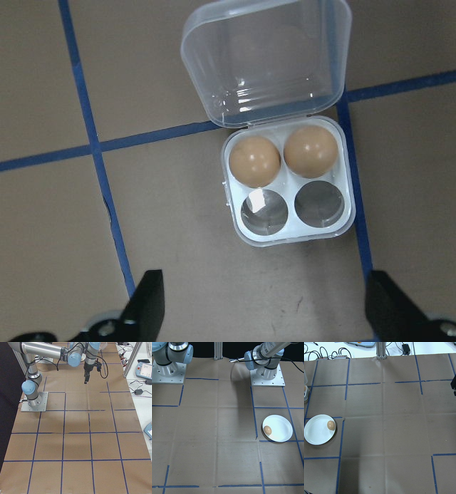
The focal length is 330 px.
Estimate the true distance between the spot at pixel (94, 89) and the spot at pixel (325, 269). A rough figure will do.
roughly 0.28 meters
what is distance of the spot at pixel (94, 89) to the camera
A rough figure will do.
roughly 0.32 meters
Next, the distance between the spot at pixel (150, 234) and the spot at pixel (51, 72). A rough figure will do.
roughly 0.19 meters
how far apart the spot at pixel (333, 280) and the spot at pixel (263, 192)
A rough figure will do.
roughly 0.11 meters
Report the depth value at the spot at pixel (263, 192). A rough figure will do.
roughly 0.28 meters
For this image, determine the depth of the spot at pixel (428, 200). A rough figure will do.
roughly 0.29 meters
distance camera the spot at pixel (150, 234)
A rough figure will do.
roughly 0.33 meters
